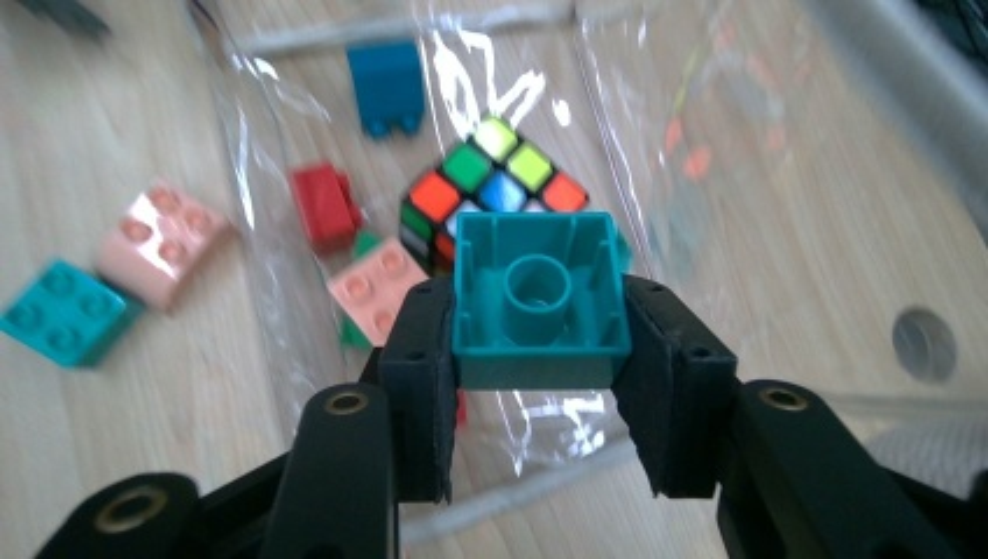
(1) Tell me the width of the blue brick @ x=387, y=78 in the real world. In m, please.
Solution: Around 0.032 metres.
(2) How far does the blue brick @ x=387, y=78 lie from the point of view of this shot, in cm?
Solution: Around 22.8 centimetres.
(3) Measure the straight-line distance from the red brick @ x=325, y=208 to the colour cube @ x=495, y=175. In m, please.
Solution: Around 0.072 metres.
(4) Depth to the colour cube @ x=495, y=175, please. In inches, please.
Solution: Around 7.9 inches.
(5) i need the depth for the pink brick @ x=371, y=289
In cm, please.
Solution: Around 18.7 centimetres.
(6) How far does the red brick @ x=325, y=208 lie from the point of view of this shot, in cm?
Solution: Around 20.9 centimetres.
